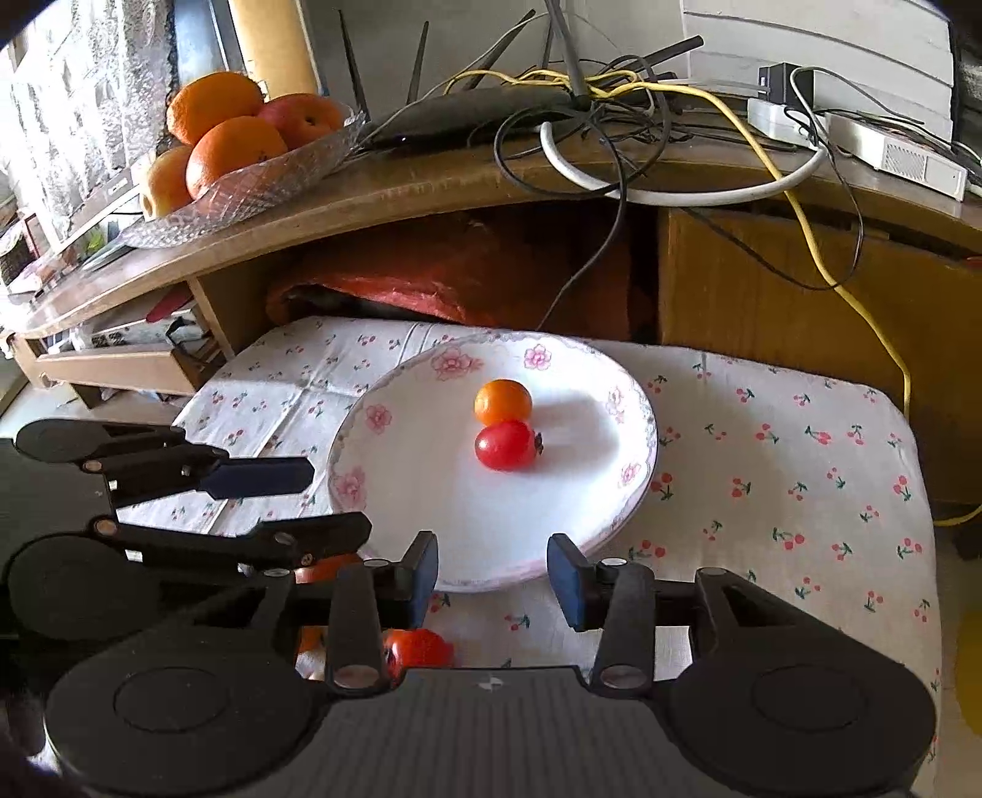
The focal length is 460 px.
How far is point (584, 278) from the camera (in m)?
0.41
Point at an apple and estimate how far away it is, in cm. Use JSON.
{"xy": [301, 117], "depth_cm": 28.2}
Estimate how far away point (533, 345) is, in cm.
29.7
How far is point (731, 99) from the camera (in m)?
0.37
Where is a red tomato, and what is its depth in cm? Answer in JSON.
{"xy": [509, 444], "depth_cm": 24.3}
